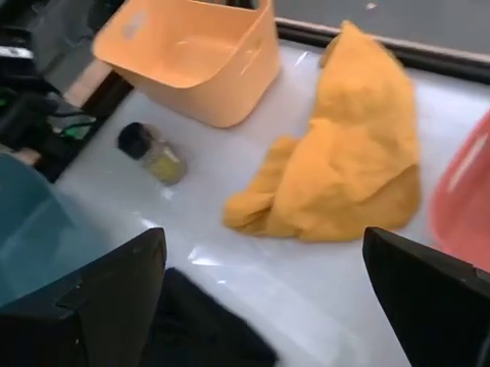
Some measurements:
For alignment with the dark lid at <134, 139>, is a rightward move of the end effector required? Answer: No.
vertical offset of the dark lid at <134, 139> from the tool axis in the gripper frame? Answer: Down 0.038 m.
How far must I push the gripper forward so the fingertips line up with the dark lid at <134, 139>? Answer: Around 0.315 m.
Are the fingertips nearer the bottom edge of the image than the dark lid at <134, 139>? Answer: Yes.
